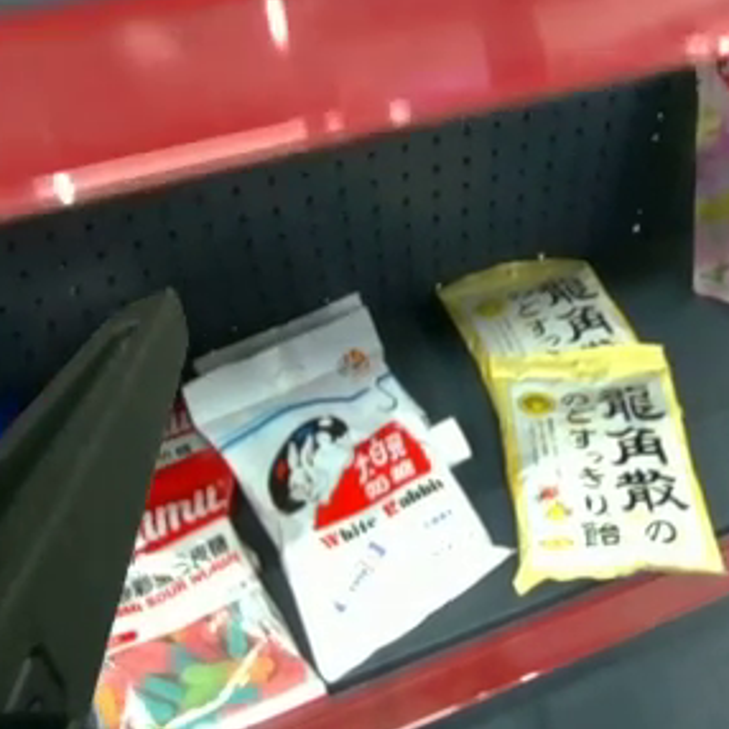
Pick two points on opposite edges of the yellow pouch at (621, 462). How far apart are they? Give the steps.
True size ≈ 12.5 cm
Opposite edges: (507, 476), (690, 455)
Size in the image = √((690 - 507)² + (476 - 455)²) = 184 px
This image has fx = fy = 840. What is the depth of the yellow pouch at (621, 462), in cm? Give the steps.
Depth = focal length × true size / size in the image = 840 × 12.5 / 184 = 57.1 cm
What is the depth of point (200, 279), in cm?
60.3
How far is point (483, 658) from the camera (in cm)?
51.2
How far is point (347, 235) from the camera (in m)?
0.63
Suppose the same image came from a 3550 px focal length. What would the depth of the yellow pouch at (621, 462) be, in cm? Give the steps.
Depth = focal length × true size / size in the image = 3550 × 12.5 / 184 = 241.2 cm
